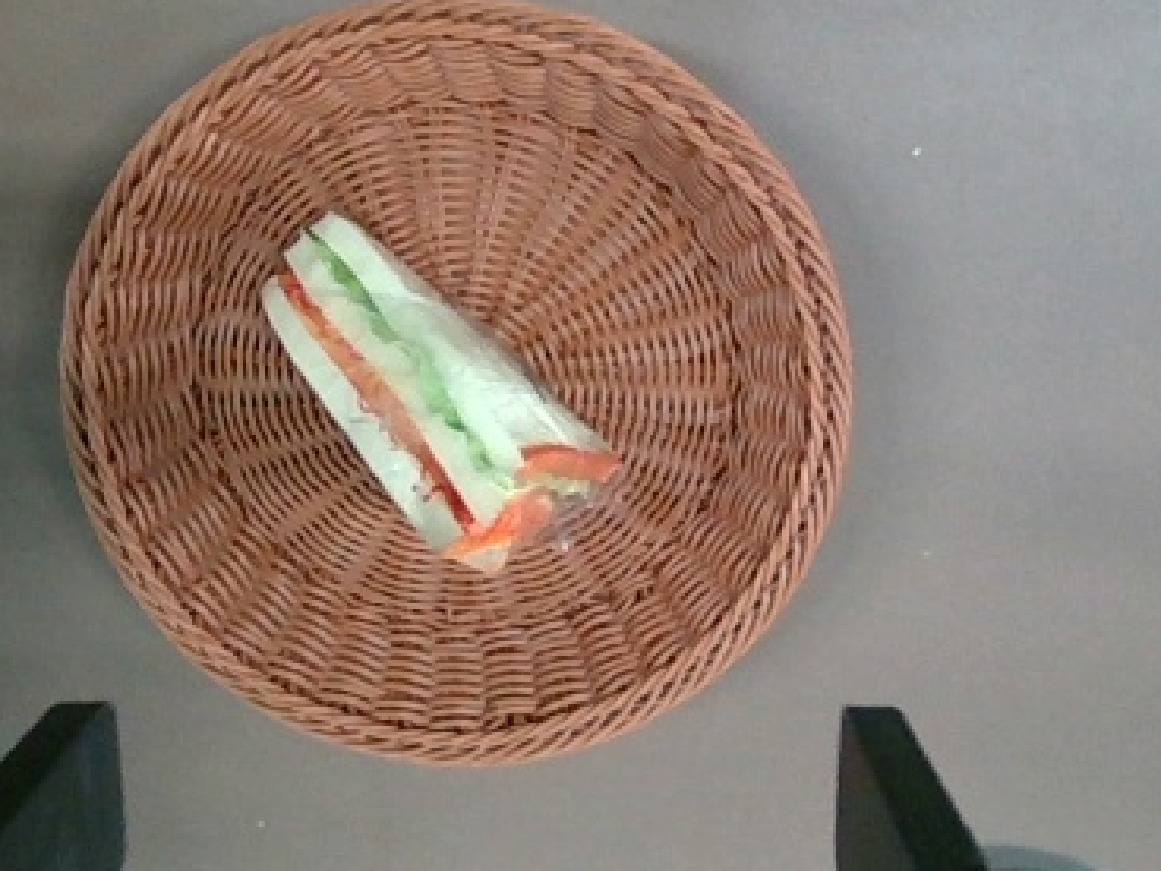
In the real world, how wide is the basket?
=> Something like 295 mm.
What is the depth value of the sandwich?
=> Close to 425 mm.
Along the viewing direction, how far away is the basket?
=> Maybe 494 mm.
